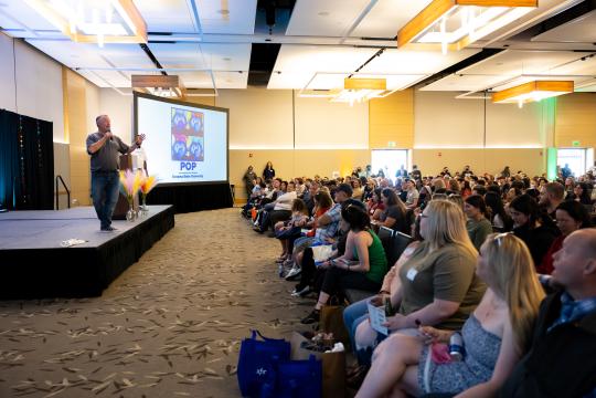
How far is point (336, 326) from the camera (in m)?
3.457
